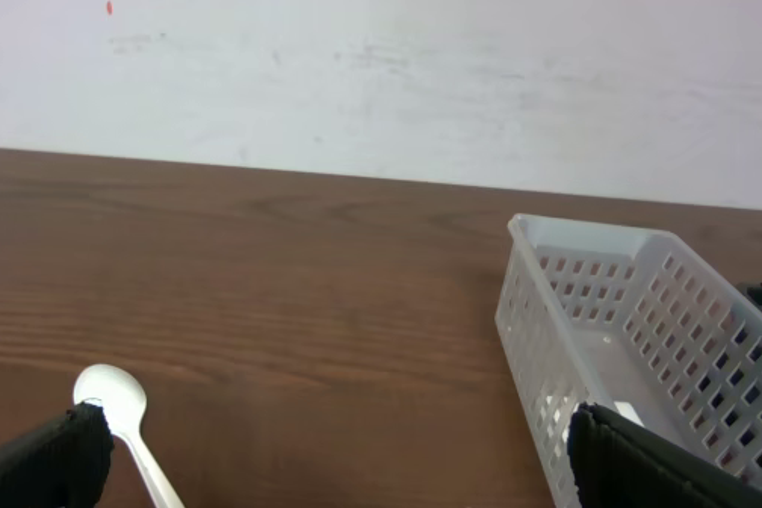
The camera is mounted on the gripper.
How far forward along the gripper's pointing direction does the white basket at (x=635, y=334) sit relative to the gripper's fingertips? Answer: The white basket at (x=635, y=334) is 23.9 cm ahead.
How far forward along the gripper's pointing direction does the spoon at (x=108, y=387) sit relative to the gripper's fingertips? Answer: The spoon at (x=108, y=387) is 16.4 cm ahead.
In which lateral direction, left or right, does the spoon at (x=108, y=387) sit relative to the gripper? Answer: Left for the spoon at (x=108, y=387).
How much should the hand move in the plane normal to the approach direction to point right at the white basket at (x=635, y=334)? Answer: Shift 23.0 cm right and 14.5 cm down.
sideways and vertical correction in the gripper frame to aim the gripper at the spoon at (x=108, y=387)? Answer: Shift 14.0 cm left and 13.2 cm down.
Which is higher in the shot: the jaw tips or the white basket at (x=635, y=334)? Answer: In the shot, the white basket at (x=635, y=334) appears higher than the jaw tips.
